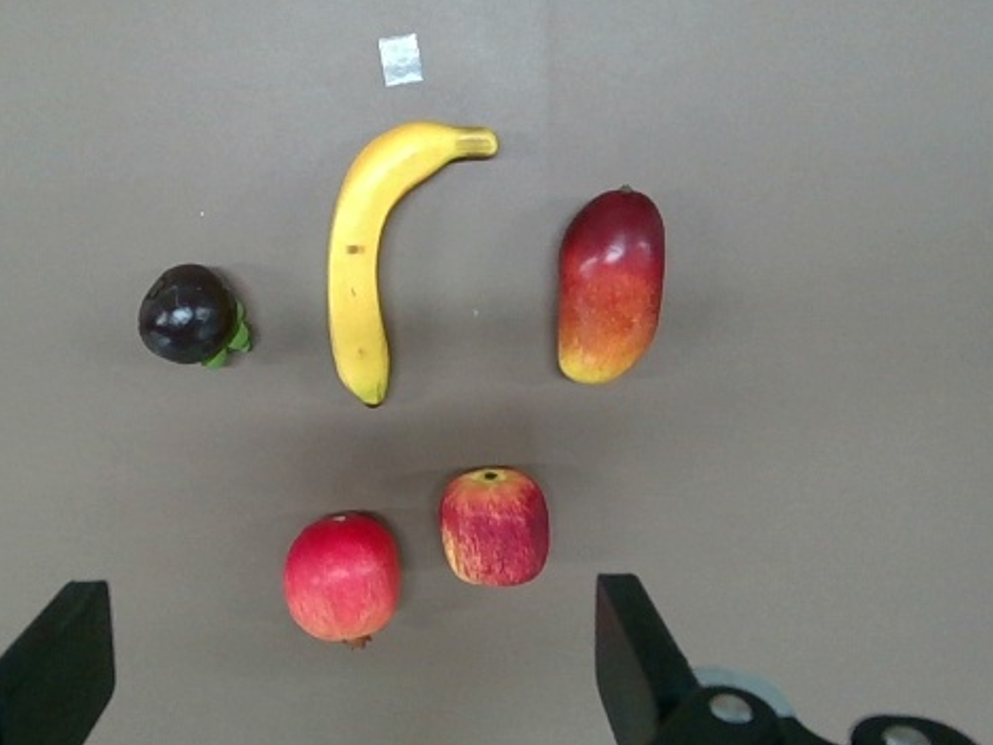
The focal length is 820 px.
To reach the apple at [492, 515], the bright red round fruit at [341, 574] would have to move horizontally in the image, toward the right.
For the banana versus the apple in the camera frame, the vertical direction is up.
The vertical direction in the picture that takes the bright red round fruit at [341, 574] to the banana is up.
